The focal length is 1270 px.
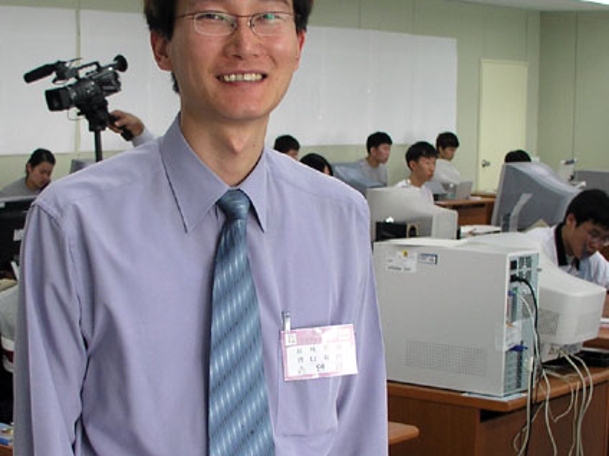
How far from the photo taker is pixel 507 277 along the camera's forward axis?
3696 millimetres

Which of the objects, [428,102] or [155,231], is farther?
[428,102]

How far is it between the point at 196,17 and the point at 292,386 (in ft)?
1.53

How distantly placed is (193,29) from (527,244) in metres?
2.85

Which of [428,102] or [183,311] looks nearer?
[183,311]

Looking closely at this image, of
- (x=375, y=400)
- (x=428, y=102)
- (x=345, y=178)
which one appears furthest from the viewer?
(x=428, y=102)

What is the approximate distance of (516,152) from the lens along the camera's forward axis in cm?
993

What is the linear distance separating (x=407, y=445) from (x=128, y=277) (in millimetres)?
2629

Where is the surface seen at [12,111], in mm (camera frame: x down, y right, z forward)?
(-902, -2256, 9736)

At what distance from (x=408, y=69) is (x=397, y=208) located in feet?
22.9

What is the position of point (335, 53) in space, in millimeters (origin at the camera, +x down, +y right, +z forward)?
(-1711, 298, 12554)

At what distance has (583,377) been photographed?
13.7 ft

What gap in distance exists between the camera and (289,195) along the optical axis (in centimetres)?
164

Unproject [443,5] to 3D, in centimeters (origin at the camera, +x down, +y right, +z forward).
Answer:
(-245, 152, 1411)

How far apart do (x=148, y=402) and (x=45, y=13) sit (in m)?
8.79

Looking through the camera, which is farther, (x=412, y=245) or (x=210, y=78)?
(x=412, y=245)

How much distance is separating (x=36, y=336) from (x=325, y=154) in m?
11.2

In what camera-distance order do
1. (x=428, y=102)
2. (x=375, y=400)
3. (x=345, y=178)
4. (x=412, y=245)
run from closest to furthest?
(x=375, y=400) < (x=412, y=245) < (x=345, y=178) < (x=428, y=102)

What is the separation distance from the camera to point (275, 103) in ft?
5.17

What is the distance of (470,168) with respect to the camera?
585 inches

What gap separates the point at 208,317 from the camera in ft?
4.97

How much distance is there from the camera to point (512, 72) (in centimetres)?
1557

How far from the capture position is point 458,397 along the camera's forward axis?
152 inches
